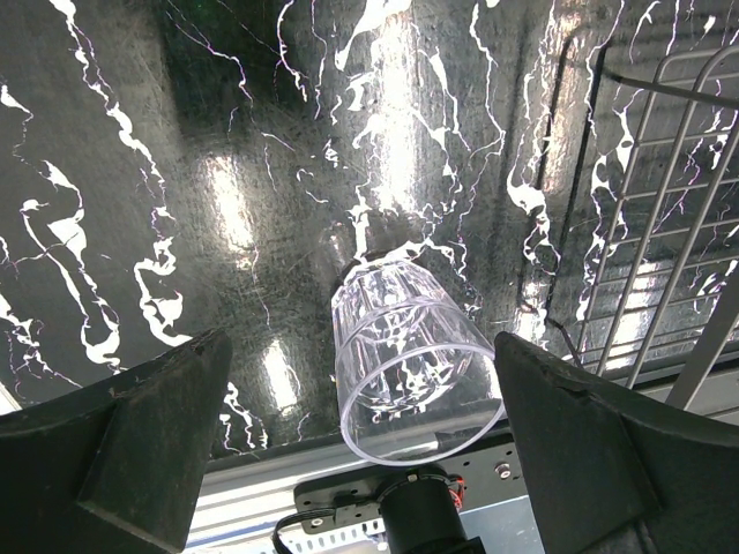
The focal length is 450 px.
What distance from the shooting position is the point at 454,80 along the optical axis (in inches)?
8.58

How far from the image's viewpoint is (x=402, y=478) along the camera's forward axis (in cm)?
37.7

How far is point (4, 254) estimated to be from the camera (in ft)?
0.71

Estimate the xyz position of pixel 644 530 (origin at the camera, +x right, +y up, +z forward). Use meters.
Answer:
(0.044, -0.040, 0.072)

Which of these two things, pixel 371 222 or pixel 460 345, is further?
pixel 371 222

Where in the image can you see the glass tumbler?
(410,358)

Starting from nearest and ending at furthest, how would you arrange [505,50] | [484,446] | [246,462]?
[505,50] → [246,462] → [484,446]

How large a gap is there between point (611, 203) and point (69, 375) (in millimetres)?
346

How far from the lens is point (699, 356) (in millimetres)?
201

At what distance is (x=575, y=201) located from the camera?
0.27 metres

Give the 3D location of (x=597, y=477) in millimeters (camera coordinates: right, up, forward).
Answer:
(43, -38, 85)

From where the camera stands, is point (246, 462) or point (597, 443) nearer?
point (597, 443)

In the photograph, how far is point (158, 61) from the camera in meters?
0.19

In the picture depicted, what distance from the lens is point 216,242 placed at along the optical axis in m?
0.24

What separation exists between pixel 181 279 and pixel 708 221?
34.4 cm

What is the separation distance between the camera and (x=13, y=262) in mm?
220

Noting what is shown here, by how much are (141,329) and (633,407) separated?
25.1cm

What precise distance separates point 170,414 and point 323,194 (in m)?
0.16
